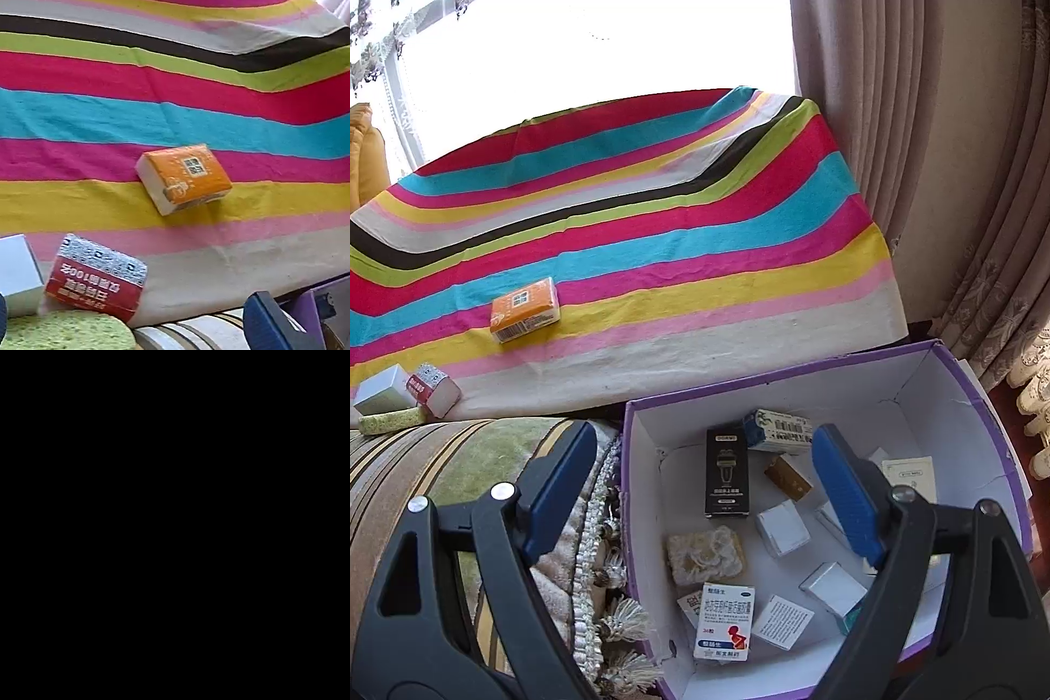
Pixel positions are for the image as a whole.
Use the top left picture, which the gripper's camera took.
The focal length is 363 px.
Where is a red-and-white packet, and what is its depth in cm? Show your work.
Pixel: (98, 279)
Edges: (54, 264), (140, 295)
Span in pixels = √((140 - 54)² + (295 - 264)²) = 91 px
Actual span ≈ 5.6 cm
Distance from the camera = focal length · actual span / span in pixels = 363 · 5.6 / 91 = 22.3 cm
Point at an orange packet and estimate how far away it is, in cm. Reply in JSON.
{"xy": [184, 177], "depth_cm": 29.6}
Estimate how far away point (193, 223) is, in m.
0.309
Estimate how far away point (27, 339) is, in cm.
17.4
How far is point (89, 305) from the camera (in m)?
0.213
